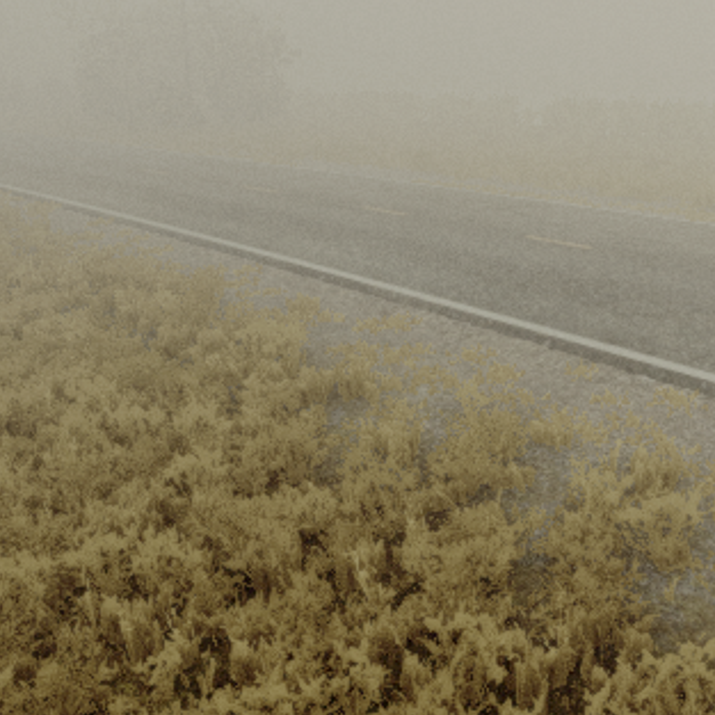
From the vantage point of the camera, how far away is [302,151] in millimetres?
27873

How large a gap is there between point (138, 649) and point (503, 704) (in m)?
2.70

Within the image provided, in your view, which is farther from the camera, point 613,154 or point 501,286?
point 613,154

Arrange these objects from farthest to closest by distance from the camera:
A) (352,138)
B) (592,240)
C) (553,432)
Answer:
(352,138) > (592,240) > (553,432)

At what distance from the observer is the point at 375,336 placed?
10.6 metres

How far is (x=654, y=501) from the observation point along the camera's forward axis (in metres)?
5.27

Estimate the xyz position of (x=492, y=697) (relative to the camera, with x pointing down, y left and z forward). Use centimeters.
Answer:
(209, -87, 467)

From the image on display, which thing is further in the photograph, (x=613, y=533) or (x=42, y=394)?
(x=42, y=394)

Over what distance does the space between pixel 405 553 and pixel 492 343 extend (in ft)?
15.3

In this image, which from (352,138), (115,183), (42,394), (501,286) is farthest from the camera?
(352,138)

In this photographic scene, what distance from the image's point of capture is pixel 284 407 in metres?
8.95

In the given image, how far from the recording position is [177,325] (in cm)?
1075

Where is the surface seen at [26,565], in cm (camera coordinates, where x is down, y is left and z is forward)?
(148, 236, 606)

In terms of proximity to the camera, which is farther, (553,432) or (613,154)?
(613,154)

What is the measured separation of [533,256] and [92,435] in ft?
25.9

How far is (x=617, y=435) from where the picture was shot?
24.5ft

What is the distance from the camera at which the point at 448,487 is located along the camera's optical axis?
6.69m

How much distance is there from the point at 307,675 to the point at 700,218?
14.2m

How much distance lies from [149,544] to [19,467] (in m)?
2.56

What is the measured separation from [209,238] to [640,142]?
17.7 metres

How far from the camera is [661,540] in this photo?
18.4 feet

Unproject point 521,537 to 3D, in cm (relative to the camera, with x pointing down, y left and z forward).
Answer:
(152, -143, 626)
